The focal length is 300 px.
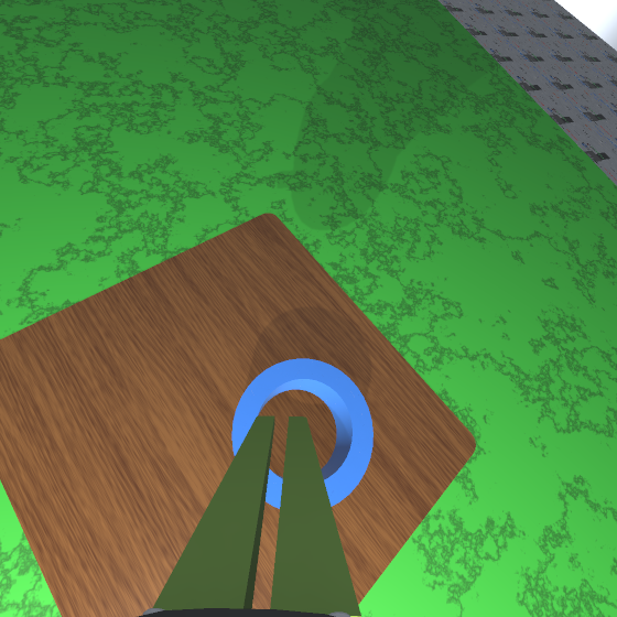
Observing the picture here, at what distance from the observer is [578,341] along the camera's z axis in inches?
15.03

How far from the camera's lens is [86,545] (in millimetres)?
217

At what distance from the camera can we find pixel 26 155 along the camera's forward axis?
352 millimetres

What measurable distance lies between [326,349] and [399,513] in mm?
158

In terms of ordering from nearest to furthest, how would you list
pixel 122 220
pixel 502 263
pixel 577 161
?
pixel 122 220 < pixel 502 263 < pixel 577 161

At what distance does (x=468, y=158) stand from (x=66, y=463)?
0.656 m

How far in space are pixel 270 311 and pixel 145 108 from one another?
13.93 inches

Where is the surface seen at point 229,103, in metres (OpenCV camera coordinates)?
(-0.120, -0.314, 0.458)

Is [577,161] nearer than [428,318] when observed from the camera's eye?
No

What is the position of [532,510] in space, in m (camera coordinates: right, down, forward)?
(0.212, 0.191, 0.284)

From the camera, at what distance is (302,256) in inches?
14.14

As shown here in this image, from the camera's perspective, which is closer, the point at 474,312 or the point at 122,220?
the point at 122,220

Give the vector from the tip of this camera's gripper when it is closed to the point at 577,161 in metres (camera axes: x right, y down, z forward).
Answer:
(0.521, -0.325, 0.441)

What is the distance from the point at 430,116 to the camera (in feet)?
1.780

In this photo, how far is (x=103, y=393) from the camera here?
260mm

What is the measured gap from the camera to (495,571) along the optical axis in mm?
257

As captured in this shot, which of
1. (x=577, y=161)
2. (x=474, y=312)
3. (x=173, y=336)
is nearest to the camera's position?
(x=173, y=336)

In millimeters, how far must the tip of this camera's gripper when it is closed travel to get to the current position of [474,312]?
329

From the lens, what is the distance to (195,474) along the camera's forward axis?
24.7 cm

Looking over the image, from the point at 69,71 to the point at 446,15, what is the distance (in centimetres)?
85.6

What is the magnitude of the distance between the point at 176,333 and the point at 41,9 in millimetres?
603

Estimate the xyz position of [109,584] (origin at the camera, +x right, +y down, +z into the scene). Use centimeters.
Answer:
(-14.0, 19.4, 21.0)

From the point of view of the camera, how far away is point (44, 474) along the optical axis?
23.0 cm

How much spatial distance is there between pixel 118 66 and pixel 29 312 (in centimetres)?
40.3

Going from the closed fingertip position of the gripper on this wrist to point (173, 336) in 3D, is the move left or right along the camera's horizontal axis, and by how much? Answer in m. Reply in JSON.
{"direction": "left", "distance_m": 0.120}
